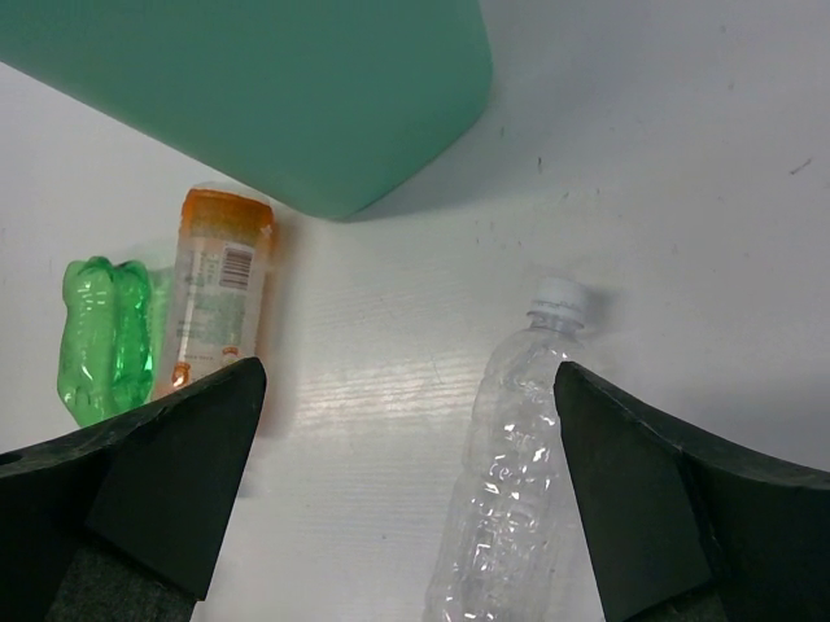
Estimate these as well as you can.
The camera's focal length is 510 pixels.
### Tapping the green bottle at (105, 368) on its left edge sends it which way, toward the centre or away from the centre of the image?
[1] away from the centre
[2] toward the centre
[2]

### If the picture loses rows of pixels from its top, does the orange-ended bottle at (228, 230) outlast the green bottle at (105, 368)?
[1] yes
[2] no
[2]

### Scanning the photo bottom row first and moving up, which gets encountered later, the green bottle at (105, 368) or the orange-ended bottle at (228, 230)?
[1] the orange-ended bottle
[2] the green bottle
[1]

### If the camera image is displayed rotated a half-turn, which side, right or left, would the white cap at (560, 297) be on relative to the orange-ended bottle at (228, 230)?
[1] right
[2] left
[2]

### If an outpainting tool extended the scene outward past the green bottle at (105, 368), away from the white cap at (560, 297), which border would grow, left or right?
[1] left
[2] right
[1]

